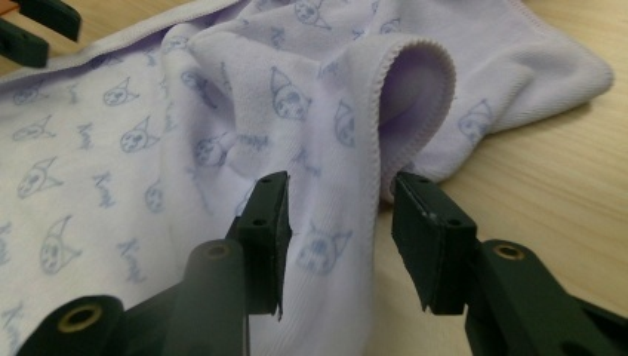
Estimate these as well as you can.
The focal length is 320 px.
Q1. Does the towel located at (245, 95) sit beyond the 3 inches mark from the camera?
A1. Yes

Q2. Distance from the surface at (553, 48) to the towel located at (245, 95)?
A2. 6.9 inches

Q3. The surface at (562, 246) is how far from the camera?
A3. 5.5 inches

Q4. I'd like the distance from the camera to the surface at (550, 152).
A4. 6.5 inches

Q5. depth of the surface at (510, 267)
A5. 2.4 inches

Q6. In this image, which is closer: the surface at (553, 48) or the surface at (588, 205)?
A6. The surface at (588, 205)

